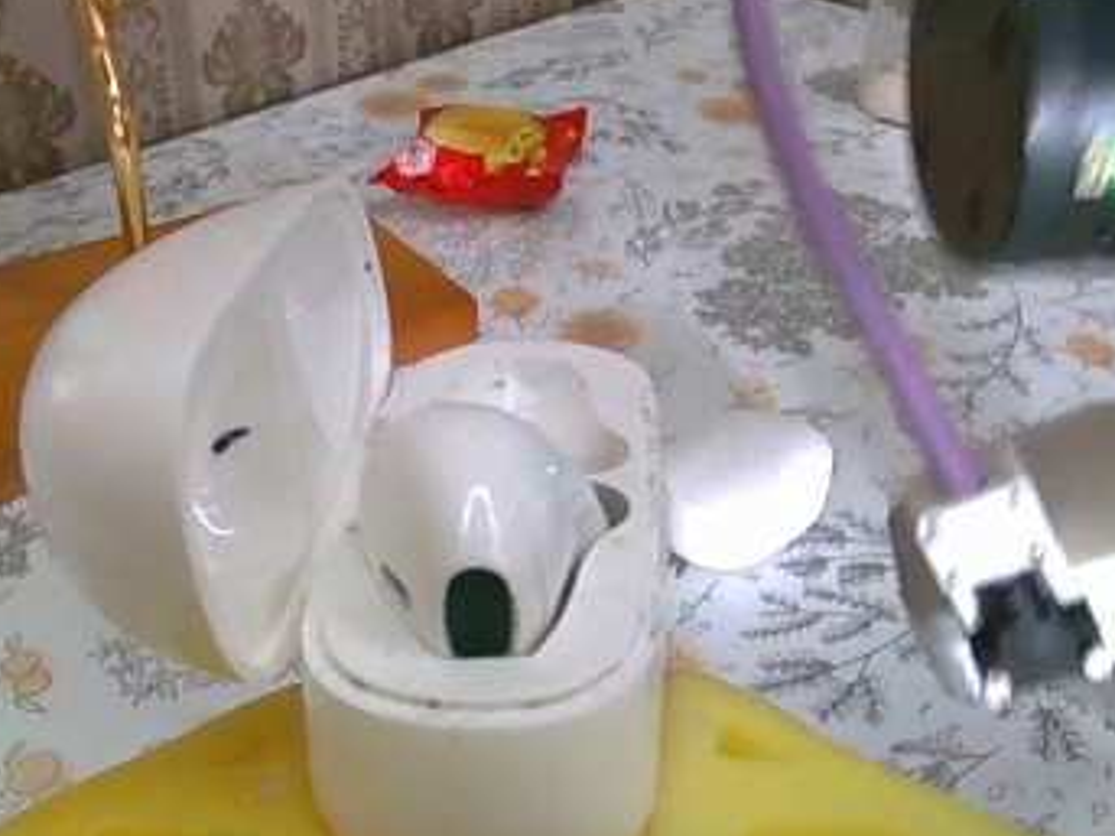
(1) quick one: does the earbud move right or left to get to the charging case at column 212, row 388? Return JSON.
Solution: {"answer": "left"}
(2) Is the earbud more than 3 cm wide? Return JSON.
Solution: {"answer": false}
